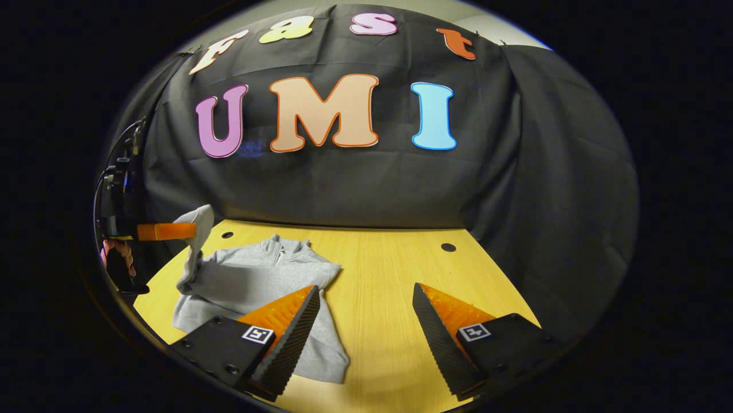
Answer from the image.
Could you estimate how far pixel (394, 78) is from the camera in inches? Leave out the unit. 21.0
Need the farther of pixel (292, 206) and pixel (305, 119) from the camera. pixel (292, 206)
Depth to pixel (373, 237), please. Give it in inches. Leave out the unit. 26.5
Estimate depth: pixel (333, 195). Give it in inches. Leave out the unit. 25.9
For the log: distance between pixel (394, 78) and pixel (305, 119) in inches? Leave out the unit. 15.2
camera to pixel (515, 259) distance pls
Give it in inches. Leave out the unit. 30.1
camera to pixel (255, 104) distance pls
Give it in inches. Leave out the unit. 19.3
